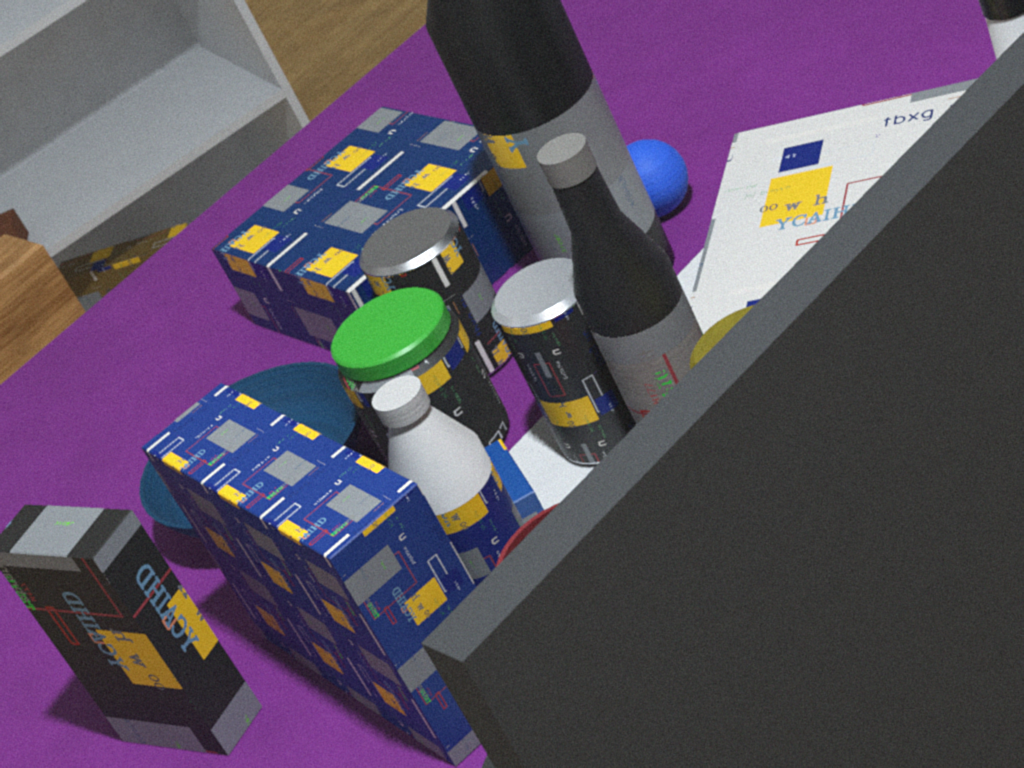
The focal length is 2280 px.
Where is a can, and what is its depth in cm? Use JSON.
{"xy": [562, 360], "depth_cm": 139.8}
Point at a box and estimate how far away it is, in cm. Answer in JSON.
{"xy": [126, 627], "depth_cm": 132.1}
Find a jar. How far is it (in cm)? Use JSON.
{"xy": [421, 351], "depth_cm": 144.9}
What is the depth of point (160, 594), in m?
1.326
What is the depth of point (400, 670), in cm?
124.2
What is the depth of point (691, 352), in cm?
135.6
